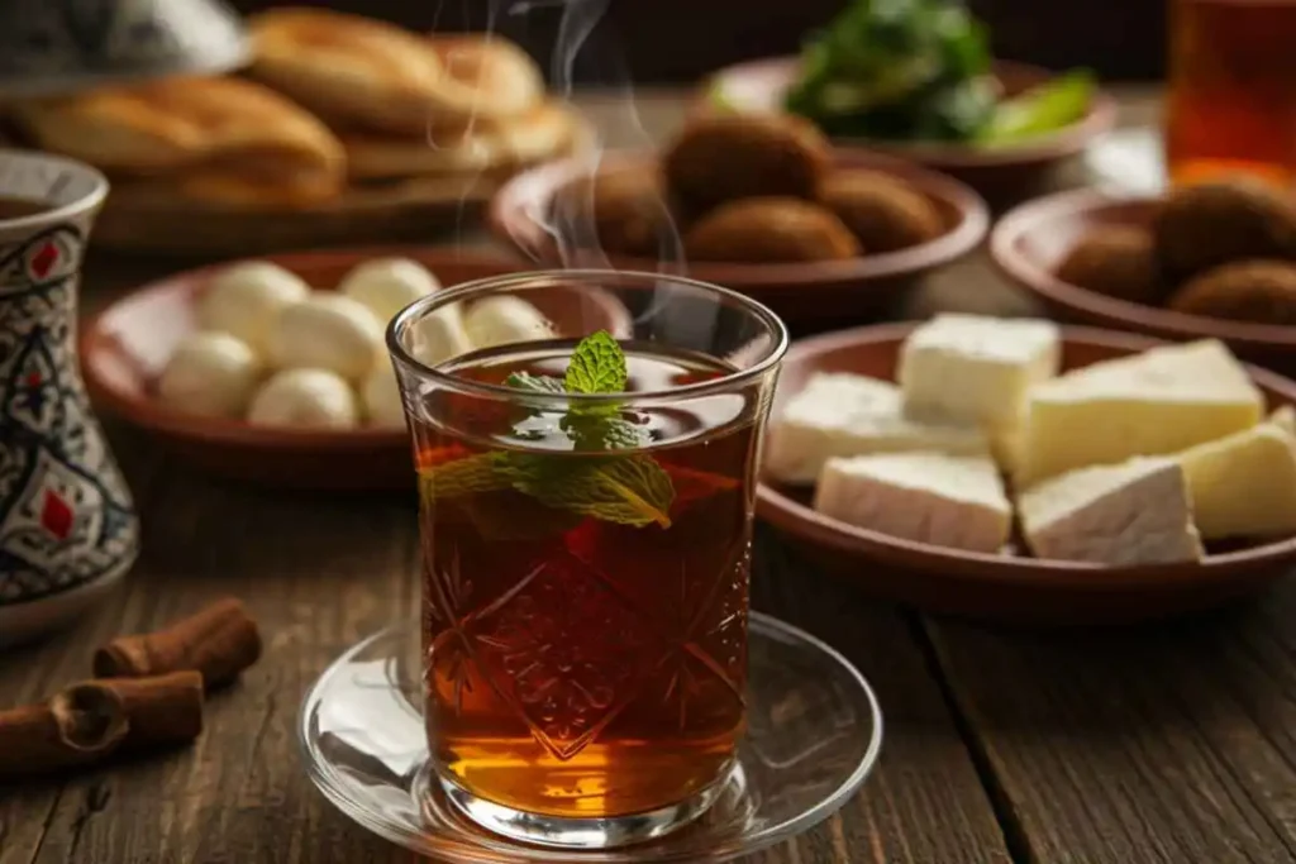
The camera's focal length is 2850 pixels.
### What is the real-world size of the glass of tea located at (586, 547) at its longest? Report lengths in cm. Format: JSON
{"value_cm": 9.8}

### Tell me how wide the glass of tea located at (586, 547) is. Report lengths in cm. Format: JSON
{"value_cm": 5.6}

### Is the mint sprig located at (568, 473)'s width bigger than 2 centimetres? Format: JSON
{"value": true}

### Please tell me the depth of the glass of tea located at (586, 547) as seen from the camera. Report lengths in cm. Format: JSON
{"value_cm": 47.7}

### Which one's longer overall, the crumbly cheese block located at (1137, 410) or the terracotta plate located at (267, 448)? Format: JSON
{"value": "terracotta plate"}

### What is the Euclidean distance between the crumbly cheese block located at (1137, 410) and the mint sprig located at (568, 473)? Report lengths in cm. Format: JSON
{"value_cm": 17.6}

